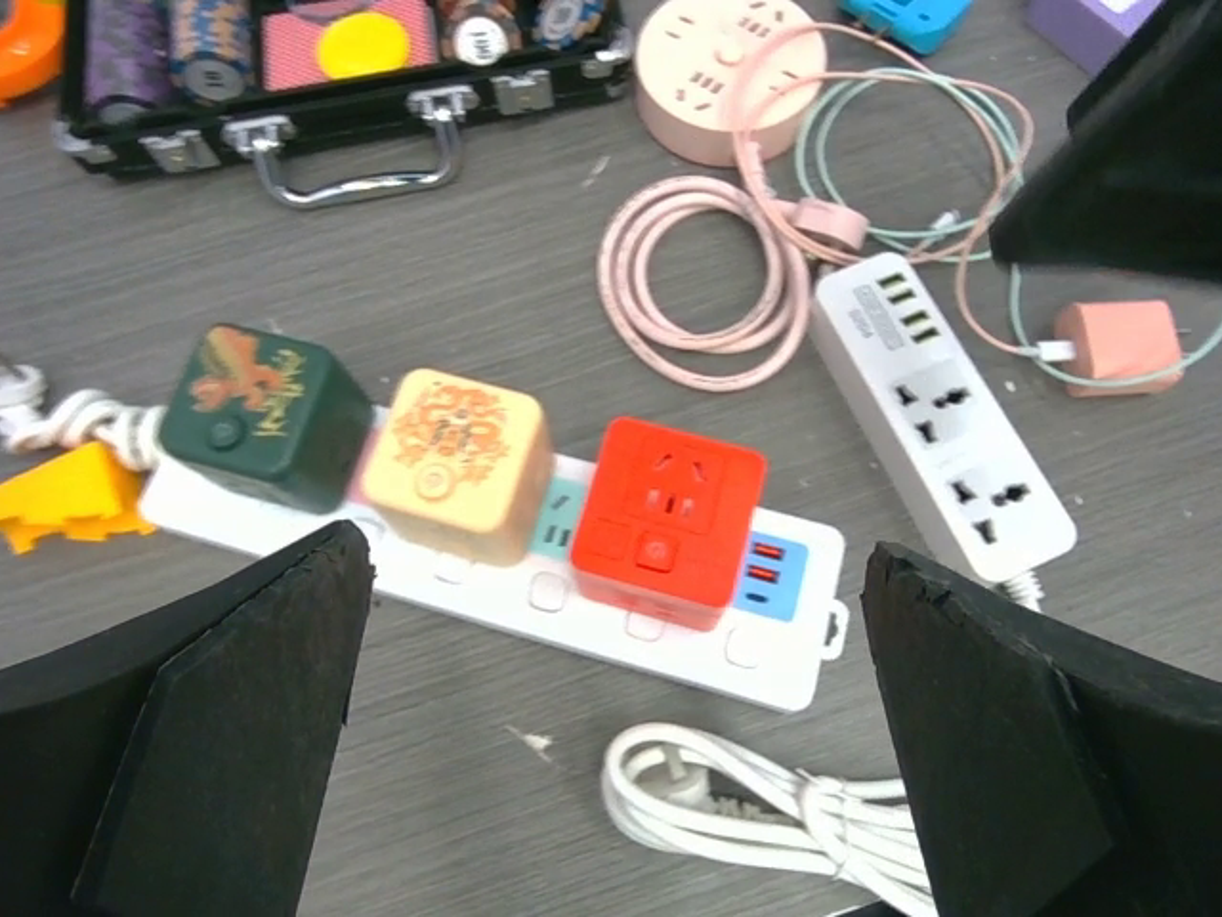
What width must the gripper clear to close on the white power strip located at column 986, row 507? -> 5.6 cm
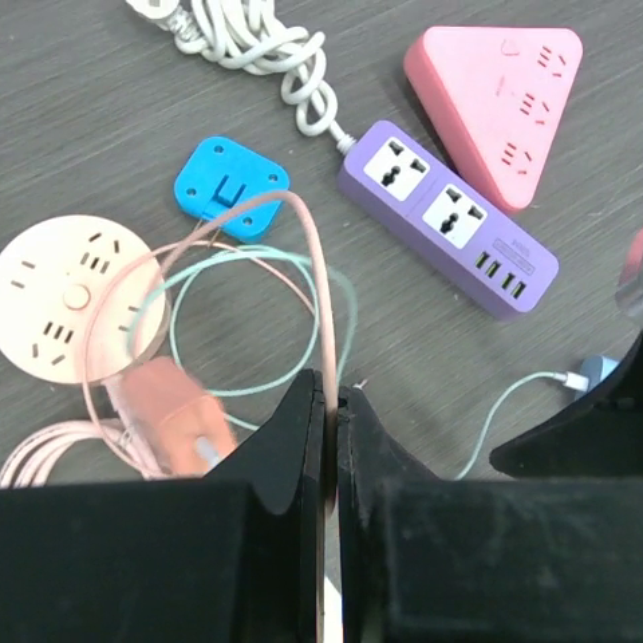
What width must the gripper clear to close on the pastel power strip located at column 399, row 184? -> 5.5 cm
